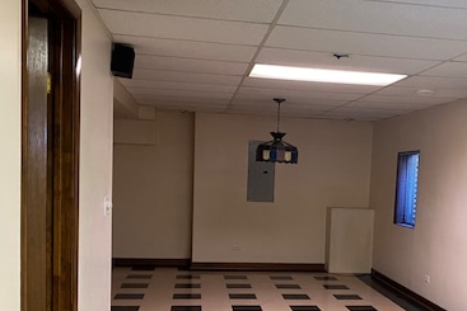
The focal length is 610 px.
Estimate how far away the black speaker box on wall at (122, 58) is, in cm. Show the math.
Endpoints: (123, 43), (123, 78)
Actual span ≈ 23.2 cm
Span in pixels = 78 - 43 = 35 px
Depth = focal length · actual span / span in pixels = 610 · 23.2 / 35 = 404.3 cm
